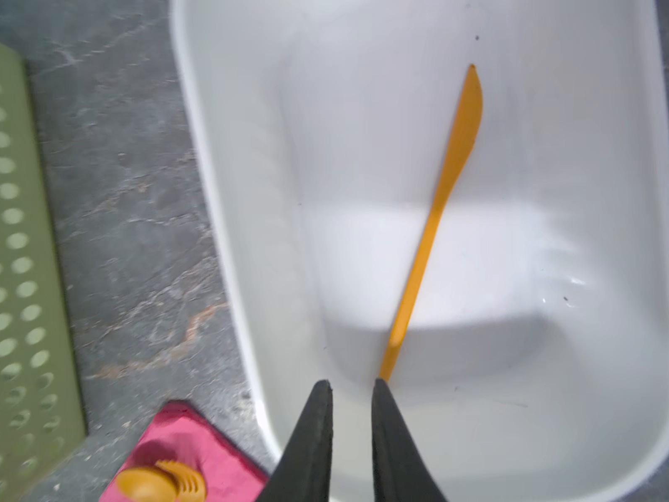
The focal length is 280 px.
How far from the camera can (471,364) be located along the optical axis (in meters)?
0.17

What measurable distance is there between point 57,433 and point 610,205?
1.142 feet

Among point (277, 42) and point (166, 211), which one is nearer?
point (277, 42)

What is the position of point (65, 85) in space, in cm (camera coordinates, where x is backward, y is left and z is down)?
(-19.8, 18.2, -10.5)

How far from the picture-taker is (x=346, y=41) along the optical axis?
156mm

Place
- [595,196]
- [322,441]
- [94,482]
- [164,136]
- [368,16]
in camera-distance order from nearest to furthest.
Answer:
[322,441]
[595,196]
[368,16]
[164,136]
[94,482]

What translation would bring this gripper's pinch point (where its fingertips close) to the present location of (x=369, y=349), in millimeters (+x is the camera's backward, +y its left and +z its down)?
(-82, -18, 11)

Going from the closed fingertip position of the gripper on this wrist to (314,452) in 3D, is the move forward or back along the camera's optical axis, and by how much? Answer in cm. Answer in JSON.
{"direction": "back", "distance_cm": 2.9}

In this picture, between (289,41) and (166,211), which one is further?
(166,211)

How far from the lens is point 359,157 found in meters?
0.16

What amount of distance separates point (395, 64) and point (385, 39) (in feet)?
0.04

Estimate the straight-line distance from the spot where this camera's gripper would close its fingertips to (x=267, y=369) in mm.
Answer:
46

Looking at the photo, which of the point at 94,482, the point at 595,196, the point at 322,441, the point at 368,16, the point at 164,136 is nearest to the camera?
the point at 322,441

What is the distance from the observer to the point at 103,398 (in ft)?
0.74

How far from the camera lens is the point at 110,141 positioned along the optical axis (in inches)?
7.77

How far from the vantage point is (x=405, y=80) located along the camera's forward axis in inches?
6.06

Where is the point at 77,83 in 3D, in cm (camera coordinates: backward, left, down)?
(-19.7, 17.3, -10.6)

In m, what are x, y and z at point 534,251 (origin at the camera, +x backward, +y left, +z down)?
(-0.151, -0.113, 0.000)

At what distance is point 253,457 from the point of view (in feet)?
0.68

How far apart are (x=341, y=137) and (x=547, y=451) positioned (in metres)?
0.18

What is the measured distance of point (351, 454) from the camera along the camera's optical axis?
141 millimetres

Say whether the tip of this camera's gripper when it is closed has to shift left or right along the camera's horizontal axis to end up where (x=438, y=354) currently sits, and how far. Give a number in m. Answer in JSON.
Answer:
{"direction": "right", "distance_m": 0.059}

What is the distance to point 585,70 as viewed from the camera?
103 millimetres

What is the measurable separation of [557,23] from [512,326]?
0.14 meters

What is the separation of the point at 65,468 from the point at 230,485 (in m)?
0.14

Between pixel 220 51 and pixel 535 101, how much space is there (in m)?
0.15

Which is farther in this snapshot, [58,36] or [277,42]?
[58,36]
